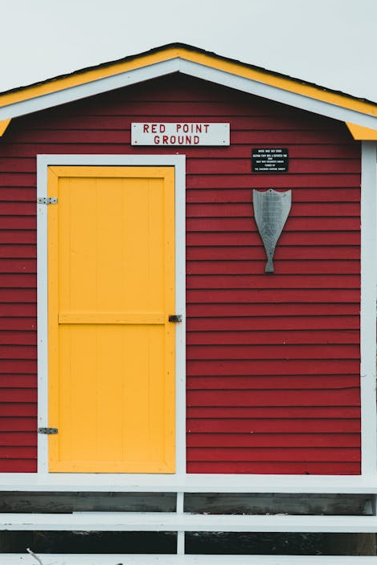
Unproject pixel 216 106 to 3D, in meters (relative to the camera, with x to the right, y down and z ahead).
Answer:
(0.22, -1.37, 6.21)

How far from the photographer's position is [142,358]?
6218 millimetres

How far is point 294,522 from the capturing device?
604 cm

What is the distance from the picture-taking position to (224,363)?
6.24m

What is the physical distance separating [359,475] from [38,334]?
265 centimetres

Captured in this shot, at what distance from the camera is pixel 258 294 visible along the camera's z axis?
20.5 feet

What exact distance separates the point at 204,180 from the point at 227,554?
2878mm

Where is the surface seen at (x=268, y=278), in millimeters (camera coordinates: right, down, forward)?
(619, -36, 6264)

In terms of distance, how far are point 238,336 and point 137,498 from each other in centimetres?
142

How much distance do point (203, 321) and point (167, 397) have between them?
64 cm

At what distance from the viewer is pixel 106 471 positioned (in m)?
6.17

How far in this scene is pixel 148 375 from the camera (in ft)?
20.4

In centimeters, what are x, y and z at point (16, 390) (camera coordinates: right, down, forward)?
(-130, 81, 618)

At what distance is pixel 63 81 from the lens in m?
6.00

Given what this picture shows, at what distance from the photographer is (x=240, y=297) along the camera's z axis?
20.5ft

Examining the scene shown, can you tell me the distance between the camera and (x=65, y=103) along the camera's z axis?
614 centimetres

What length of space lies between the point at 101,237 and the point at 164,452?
1.69 m

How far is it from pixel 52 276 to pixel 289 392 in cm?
201
